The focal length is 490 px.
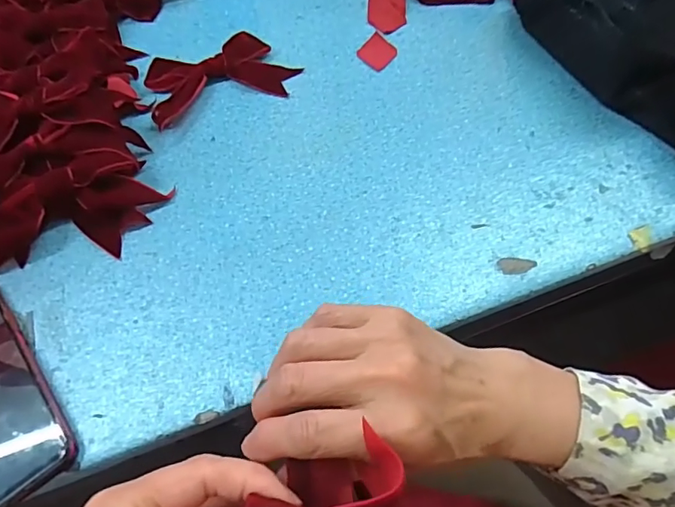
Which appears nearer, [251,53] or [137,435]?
[137,435]

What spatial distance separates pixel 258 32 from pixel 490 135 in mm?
257

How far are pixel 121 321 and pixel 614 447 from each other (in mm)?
311

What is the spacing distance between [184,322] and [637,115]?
1.308 ft

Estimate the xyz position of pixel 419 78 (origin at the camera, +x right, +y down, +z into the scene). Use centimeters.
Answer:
(7.7, -16.3, 45.3)

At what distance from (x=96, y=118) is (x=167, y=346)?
195mm

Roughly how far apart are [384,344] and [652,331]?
0.973m

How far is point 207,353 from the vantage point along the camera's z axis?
1.087ft

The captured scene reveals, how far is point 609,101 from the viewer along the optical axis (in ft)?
1.362

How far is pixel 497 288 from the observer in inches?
13.51

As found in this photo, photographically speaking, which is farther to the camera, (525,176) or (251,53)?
(251,53)

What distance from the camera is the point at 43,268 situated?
0.368 meters

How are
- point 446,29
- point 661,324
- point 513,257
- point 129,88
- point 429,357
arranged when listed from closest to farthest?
1. point 429,357
2. point 513,257
3. point 129,88
4. point 446,29
5. point 661,324

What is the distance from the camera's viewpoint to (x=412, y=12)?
49.8 cm

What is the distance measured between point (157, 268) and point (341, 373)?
8.37 inches

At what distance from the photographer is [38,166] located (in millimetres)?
390

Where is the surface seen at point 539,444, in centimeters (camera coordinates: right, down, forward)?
(9.8, 9.2, 23.6)

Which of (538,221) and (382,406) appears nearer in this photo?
(382,406)

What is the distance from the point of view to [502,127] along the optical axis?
42.0cm

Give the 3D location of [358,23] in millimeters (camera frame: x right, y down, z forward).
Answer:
(21, -231, 490)

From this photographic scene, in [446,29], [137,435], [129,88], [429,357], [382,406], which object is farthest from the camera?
[446,29]

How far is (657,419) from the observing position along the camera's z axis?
0.243 meters

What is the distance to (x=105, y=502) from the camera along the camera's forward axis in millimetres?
185
